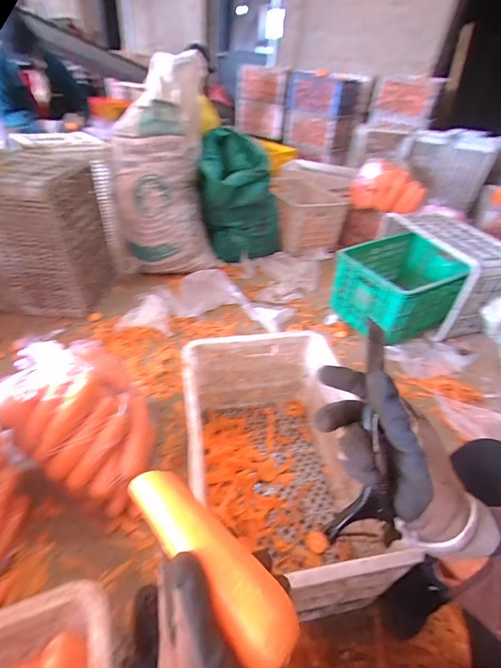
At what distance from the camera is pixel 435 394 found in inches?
42.30

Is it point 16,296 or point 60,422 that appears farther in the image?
point 16,296

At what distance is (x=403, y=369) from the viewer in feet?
3.822

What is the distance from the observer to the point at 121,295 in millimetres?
1427

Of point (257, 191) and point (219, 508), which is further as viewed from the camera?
point (257, 191)

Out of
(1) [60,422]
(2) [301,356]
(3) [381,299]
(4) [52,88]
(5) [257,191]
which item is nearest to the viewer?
(1) [60,422]

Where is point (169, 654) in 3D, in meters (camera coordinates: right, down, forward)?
(-0.052, 0.205, 0.211)

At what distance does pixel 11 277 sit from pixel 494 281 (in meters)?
1.707

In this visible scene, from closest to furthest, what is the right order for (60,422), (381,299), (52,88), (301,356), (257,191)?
(60,422), (301,356), (381,299), (257,191), (52,88)

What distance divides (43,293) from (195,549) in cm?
120.6

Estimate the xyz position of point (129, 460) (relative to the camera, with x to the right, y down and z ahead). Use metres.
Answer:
(-0.270, 0.282, 0.738)

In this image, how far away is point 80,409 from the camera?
68.5cm

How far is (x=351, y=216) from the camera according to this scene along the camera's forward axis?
5.956 ft

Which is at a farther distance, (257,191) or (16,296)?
(257,191)

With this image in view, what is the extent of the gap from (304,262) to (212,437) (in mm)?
1176

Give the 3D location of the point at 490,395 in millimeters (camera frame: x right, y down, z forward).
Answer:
(798, 206, 1096)

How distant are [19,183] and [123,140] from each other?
1.574ft

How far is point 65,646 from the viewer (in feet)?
1.451

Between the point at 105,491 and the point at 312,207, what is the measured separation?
155.8cm

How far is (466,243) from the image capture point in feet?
4.130

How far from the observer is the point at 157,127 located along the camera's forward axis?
1.251m

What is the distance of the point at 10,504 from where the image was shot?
63.8 cm

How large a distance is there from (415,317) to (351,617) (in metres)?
0.928
